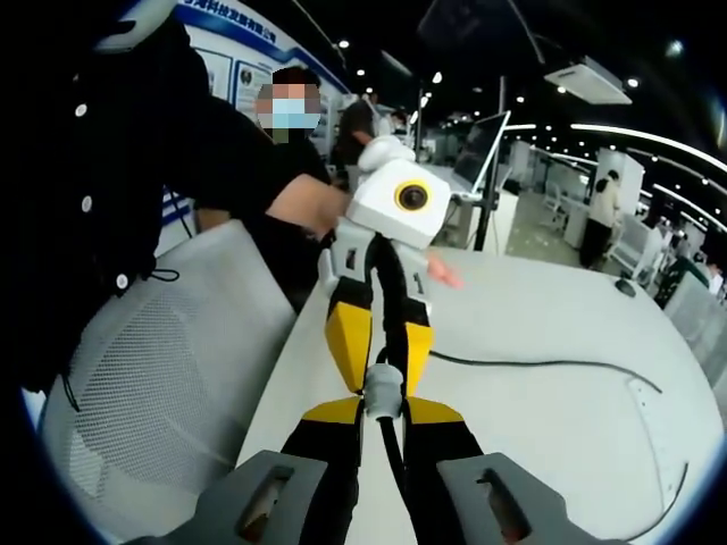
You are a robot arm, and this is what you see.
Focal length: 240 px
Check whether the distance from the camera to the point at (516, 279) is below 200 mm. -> no
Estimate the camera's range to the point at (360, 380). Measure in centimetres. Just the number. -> 11.3
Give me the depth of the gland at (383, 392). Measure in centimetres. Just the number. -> 10.7
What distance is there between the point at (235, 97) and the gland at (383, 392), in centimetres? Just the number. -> 202.5
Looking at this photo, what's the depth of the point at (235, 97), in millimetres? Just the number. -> 1156
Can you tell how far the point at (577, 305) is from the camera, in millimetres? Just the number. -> 406
